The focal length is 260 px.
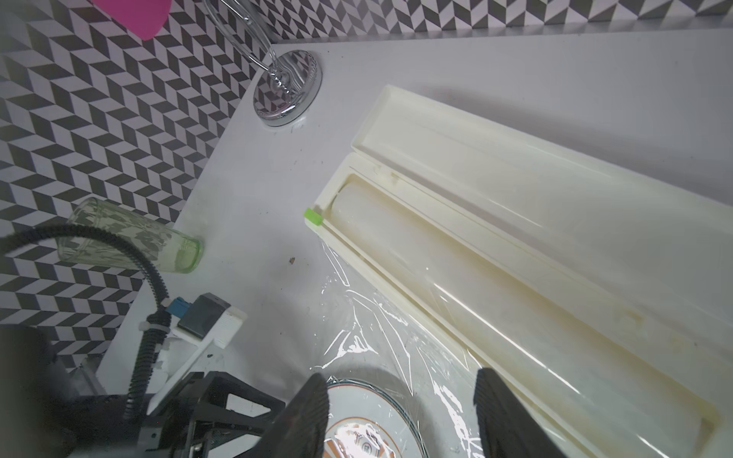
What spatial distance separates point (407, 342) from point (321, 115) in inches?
14.49

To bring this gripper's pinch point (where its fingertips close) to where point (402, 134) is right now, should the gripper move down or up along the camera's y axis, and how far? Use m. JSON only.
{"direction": "up", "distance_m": 0.157}

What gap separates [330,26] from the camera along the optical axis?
0.478 meters

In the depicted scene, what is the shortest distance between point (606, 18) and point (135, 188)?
0.784 metres

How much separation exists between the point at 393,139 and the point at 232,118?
0.429 metres

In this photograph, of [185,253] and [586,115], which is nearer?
[586,115]

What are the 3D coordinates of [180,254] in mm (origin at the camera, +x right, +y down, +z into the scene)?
(-319, 36, 429)

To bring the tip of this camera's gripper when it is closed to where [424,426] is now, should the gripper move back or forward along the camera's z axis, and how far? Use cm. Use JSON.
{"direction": "forward", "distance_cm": 14.9}

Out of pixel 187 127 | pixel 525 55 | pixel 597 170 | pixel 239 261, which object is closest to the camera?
pixel 597 170

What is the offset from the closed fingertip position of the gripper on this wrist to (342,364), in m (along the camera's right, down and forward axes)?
(-0.033, 0.090, 0.196)

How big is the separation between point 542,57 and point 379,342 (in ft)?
1.255

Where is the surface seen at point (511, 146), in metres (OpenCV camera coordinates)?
(0.142, -0.080, 0.261)

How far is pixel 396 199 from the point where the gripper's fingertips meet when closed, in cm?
20.9

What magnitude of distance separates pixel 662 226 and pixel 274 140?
1.675 ft

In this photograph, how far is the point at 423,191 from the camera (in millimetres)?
263

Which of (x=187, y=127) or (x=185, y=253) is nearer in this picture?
(x=185, y=253)

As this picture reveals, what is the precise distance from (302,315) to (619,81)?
0.441 meters

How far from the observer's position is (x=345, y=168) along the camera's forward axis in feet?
1.026

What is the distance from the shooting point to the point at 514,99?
0.318 metres

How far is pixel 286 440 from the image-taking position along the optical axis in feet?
0.209

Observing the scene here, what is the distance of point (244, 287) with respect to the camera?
38.4 centimetres

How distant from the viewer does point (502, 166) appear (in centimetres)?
26.0

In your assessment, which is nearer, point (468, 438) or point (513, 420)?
point (513, 420)

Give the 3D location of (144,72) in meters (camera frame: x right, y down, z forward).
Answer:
(-0.409, -0.268, 0.462)

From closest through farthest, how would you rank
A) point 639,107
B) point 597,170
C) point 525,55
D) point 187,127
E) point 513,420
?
point 513,420, point 597,170, point 639,107, point 525,55, point 187,127

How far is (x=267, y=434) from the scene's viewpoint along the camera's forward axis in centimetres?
6.5

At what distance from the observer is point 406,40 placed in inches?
16.47
